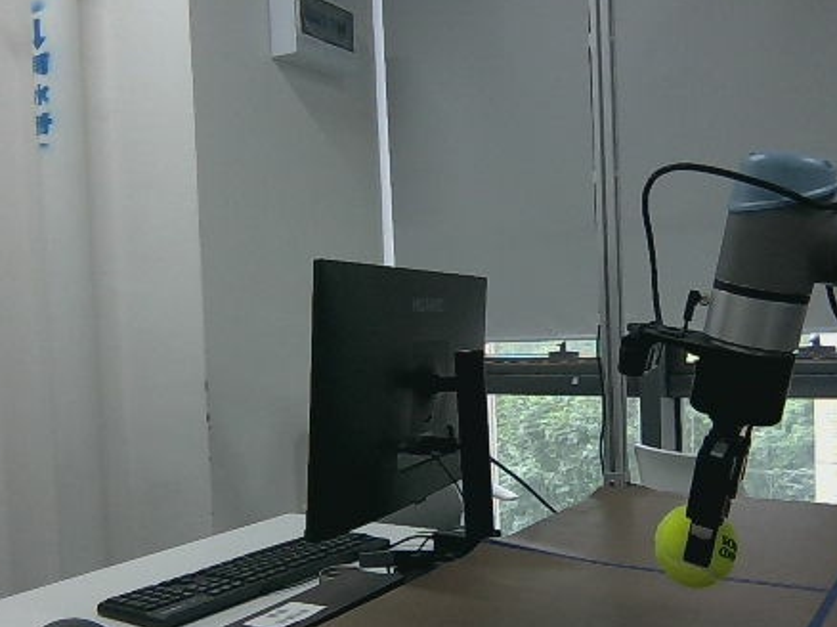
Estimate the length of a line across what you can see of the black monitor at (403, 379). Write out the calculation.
Real size ≈ 31.0 cm
Opposite edges: (400, 508), (407, 271)
Size in the image = sqrt((407 - 400)^2 + (508 - 271)^2) = 237 px
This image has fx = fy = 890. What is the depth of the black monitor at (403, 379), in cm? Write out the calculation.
Distance from the camera = focal length * real size / size in the image = 890 * 31.0 / 237 = 116.4 cm
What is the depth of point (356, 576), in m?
1.090
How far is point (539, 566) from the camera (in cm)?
97.6
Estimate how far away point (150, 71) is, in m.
2.275
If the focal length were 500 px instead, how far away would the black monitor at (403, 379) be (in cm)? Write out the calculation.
Distance from the camera = focal length * real size / size in the image = 500 * 31.0 / 237 = 65.4 cm
